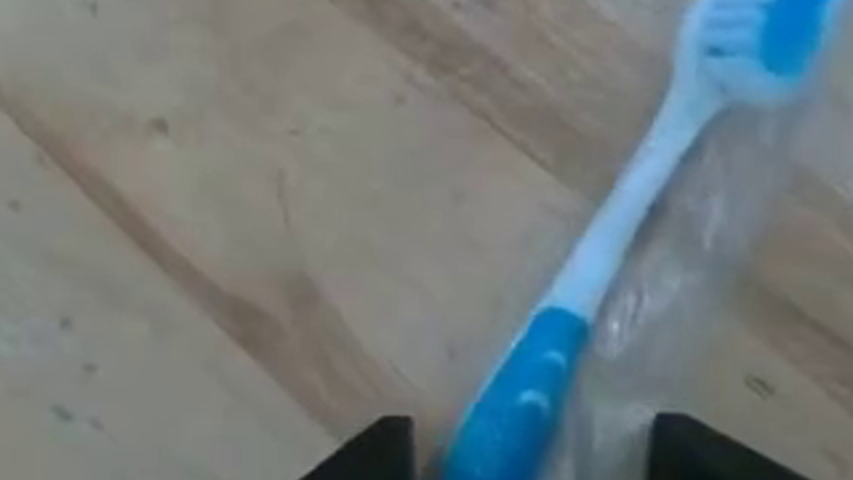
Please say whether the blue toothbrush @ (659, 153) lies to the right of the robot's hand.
Yep
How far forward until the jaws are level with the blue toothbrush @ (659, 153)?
0.016 metres
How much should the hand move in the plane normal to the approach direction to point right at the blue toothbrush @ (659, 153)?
0.017 metres right / 0.034 metres up
